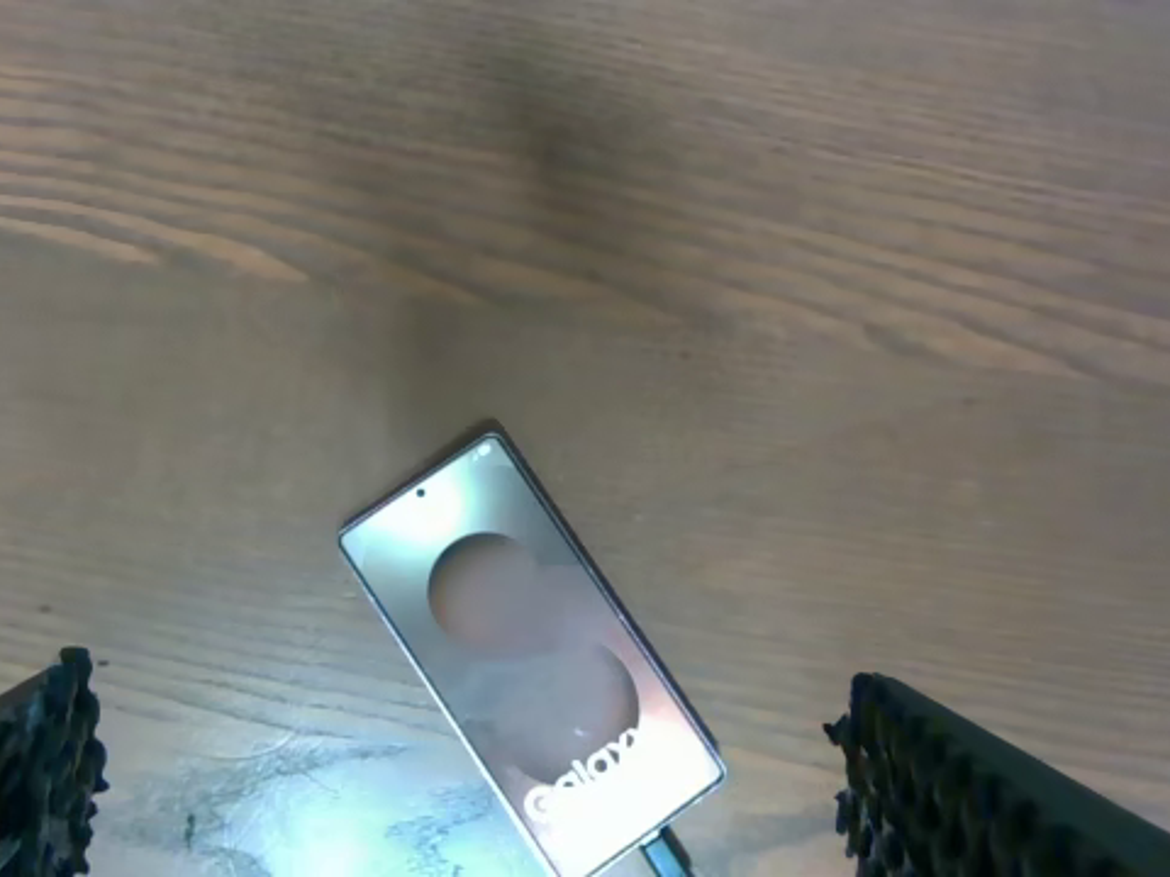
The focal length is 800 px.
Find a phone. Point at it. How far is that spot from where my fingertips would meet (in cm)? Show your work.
Where the fingertips would meet: at (483, 720), depth ≈ 9.5 cm
Phone: at (574, 719), depth ≈ 30.4 cm
Ahead = object depth − fingertip depth = 30.4 − 9.5 = 20.9 cm
Right of the fingertips ≈ 3.3 cm
Down from the fingertips ≈ 7.4 cm
Distance = √(ahead² + right² + down²) = √(20.9² + 3.3² + 7.4²) = 22.4 cm
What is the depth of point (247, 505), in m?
0.318
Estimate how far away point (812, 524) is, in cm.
33.1
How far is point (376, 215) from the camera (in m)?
0.339
